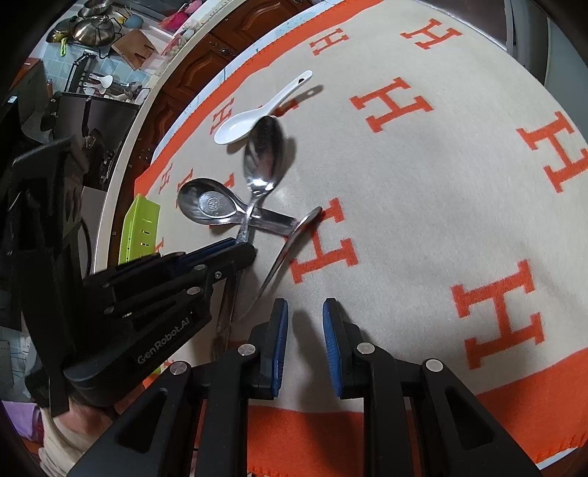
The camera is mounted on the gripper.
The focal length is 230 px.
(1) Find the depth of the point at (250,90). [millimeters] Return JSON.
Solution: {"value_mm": 232}
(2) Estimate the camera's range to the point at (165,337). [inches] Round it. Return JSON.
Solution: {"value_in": 3}
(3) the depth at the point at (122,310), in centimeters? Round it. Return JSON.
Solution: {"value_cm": 8}
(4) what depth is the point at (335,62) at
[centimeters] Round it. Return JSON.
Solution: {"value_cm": 16}
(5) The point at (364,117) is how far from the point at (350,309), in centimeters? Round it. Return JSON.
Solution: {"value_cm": 13}
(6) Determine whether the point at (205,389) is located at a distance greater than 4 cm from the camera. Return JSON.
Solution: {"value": true}
